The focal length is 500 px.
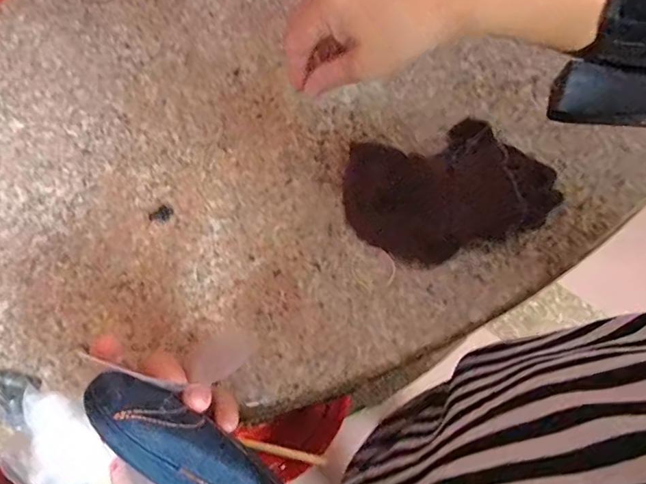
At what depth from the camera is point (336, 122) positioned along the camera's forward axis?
43.9 centimetres

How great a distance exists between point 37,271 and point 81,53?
8.54 inches

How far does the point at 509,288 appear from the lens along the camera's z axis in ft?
1.270

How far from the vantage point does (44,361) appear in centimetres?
35.3

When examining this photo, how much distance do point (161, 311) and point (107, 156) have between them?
149mm

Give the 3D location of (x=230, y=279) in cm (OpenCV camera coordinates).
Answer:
(-7.3, 3.0, 38.2)

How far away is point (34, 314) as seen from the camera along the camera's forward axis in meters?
0.368

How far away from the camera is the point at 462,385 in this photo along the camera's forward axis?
369mm

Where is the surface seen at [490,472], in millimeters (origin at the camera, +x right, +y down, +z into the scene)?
(86, 120, 264)

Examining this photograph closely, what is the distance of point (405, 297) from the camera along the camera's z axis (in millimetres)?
381

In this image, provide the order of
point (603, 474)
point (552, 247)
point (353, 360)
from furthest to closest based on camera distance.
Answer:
point (552, 247) > point (353, 360) > point (603, 474)

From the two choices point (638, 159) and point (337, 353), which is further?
point (638, 159)

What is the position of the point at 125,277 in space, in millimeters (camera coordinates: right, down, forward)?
(-155, 28, 380)

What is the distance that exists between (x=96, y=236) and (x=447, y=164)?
0.954ft

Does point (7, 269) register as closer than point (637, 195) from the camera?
Yes

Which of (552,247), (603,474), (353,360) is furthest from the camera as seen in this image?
(552,247)

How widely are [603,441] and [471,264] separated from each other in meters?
0.175

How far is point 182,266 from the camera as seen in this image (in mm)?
385

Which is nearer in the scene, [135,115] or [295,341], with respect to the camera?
[295,341]

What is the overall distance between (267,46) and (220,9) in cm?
6.6

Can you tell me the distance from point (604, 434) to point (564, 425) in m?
0.019

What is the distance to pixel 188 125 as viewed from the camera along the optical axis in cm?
43.5

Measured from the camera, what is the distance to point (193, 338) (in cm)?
36.3
